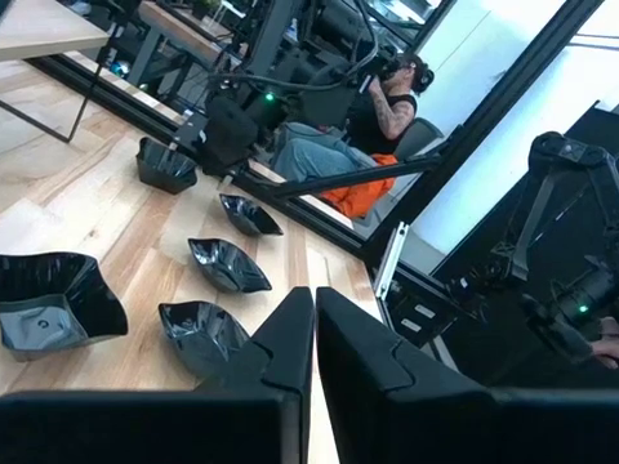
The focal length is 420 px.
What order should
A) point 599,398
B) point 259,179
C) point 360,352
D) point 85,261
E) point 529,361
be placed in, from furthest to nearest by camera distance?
point 529,361, point 259,179, point 85,261, point 360,352, point 599,398

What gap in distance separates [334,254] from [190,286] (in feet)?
1.181

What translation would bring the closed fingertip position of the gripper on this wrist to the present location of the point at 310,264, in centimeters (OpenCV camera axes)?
(-0.2, 3.2, 54.8)

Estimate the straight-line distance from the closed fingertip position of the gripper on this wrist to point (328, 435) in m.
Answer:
0.331

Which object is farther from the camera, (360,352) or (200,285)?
(200,285)

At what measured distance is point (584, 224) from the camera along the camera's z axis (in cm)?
220.8

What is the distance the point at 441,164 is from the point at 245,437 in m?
0.740

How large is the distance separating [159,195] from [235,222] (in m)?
0.113

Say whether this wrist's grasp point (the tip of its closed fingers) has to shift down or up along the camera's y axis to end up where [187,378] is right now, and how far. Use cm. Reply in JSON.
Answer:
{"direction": "down", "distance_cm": 10.3}

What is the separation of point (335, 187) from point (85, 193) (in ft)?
1.372

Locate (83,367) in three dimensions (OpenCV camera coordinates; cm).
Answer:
(-16.6, 10.0, 29.2)

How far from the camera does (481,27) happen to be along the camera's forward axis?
11.562 feet

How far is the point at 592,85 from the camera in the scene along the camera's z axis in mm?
3306

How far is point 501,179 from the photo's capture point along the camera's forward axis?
139.15 inches

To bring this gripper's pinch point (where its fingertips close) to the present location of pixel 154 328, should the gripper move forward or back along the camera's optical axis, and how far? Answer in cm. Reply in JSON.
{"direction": "forward", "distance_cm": 25.4}

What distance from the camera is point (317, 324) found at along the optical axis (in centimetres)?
9.3

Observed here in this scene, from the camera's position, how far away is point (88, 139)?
1.813 ft

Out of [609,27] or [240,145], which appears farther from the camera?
[609,27]

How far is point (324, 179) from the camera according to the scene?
74.6cm

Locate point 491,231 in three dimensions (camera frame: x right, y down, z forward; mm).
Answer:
(1169, -3, 2779)

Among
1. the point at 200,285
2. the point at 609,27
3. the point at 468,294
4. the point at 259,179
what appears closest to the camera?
the point at 200,285

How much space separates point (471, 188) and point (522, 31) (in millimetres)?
1306

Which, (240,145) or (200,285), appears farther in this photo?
(240,145)

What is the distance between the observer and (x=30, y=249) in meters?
0.346

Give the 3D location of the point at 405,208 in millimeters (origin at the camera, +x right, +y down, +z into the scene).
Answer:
(171, -43, 766)

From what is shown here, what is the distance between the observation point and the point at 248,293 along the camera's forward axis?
0.496 metres

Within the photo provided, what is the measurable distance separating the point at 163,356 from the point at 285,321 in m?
0.302
